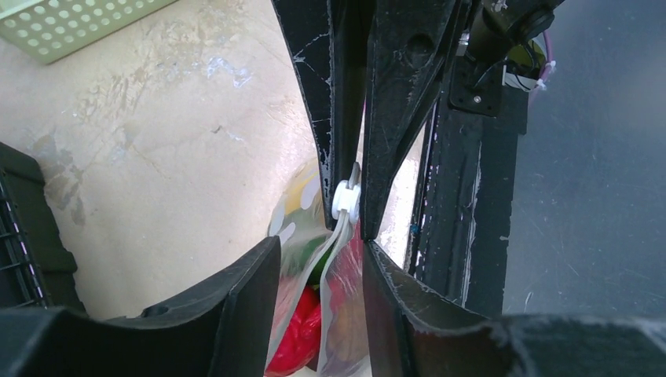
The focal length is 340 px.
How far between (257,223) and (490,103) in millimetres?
343

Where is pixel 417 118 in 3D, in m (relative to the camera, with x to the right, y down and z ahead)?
(0.028, -0.025, 0.118)

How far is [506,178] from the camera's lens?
0.44m

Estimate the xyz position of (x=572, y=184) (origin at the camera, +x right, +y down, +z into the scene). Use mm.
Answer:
(312, -7, 445)

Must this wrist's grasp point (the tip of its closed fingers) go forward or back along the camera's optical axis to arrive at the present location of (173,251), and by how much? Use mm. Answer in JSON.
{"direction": "forward", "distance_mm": 227}

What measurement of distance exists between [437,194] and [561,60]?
287 millimetres

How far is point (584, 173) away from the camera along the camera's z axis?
0.45 metres

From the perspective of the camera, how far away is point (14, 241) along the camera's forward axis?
261mm

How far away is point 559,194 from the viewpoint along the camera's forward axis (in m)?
0.44

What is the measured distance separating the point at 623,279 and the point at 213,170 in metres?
0.53

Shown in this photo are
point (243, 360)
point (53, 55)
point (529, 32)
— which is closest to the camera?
point (243, 360)

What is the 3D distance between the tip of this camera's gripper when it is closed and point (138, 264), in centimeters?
30.9

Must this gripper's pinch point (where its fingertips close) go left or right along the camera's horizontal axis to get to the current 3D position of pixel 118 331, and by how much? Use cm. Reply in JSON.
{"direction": "left", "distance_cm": 2.1}

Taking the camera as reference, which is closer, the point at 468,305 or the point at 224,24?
the point at 468,305

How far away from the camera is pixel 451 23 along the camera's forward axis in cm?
10.1

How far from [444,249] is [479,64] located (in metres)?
0.25

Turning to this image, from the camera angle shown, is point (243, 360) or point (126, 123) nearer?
point (243, 360)

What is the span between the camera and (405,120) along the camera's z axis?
0.11 metres

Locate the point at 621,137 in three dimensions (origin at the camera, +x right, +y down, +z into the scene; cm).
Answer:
(39.9, -7.3, 47.0)

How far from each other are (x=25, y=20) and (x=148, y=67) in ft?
0.37

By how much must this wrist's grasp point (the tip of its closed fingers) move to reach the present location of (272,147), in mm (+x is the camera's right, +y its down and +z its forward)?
(-72, -77, 268)

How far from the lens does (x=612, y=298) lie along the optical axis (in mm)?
416

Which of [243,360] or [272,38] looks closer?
[243,360]

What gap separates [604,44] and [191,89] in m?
0.60

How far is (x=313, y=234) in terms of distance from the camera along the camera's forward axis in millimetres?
169

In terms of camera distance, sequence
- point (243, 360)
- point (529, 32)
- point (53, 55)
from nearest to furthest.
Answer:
point (243, 360) → point (529, 32) → point (53, 55)

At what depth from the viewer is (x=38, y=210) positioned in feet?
1.12
